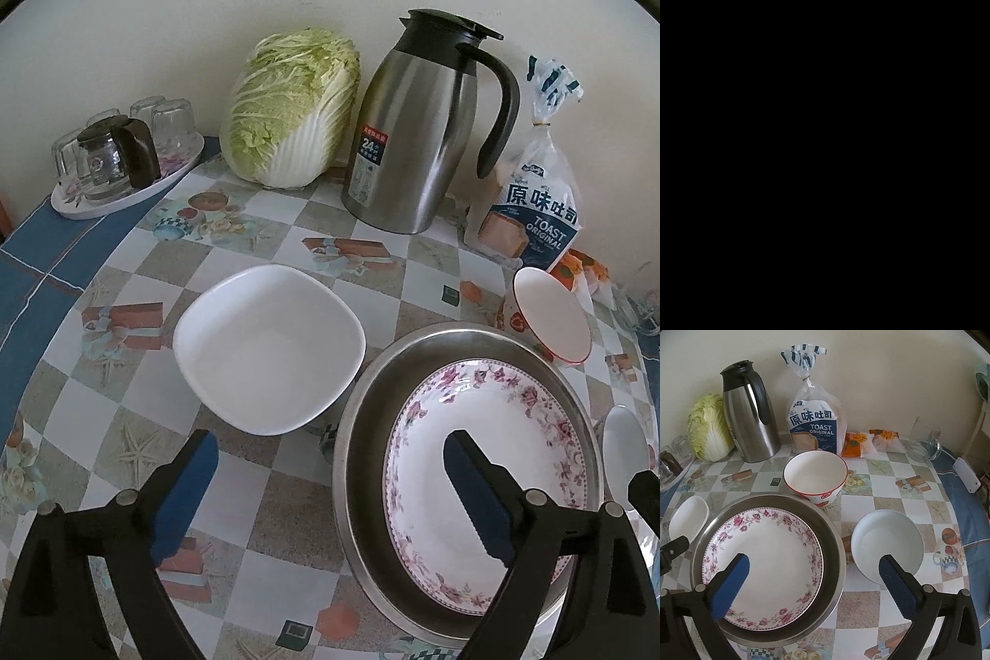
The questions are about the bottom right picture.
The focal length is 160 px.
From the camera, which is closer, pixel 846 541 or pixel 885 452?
pixel 846 541

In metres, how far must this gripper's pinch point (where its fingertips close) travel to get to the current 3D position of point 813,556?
0.079

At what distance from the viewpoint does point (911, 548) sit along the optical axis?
0.204 meters

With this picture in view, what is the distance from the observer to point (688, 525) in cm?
24.7

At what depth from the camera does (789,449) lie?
42.3 centimetres

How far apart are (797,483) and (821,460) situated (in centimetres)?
6.9

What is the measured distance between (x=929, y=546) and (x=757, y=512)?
0.323 meters

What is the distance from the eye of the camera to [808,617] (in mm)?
135

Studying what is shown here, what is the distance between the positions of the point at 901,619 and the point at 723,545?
0.313 m

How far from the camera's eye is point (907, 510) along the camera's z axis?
0.294 metres

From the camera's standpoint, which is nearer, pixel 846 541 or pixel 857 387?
pixel 846 541

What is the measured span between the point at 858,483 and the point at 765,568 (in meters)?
0.249

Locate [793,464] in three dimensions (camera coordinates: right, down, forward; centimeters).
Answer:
(-6.1, -6.0, 29.5)

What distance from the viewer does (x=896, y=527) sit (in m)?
0.229

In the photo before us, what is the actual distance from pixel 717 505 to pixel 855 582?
0.336 meters

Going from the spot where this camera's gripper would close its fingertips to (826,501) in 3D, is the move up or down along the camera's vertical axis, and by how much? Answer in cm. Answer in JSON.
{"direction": "up", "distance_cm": 3.6}

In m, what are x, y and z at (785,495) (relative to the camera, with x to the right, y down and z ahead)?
(-0.064, 0.001, 0.249)

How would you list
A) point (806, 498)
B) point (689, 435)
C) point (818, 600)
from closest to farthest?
point (818, 600), point (806, 498), point (689, 435)

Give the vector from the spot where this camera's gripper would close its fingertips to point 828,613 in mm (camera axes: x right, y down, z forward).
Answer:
(16, 81, 11)

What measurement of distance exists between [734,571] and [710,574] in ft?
0.508

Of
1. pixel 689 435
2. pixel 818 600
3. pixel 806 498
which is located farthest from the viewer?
pixel 689 435

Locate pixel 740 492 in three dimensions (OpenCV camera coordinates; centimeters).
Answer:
(-19.7, -0.9, 32.6)

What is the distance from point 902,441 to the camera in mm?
450

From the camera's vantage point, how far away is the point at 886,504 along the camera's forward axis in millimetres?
303

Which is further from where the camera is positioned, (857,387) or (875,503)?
(857,387)

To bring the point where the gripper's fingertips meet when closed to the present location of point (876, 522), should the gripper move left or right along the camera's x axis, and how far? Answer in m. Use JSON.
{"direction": "right", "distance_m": 0.091}

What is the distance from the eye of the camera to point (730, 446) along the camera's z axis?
0.402 metres
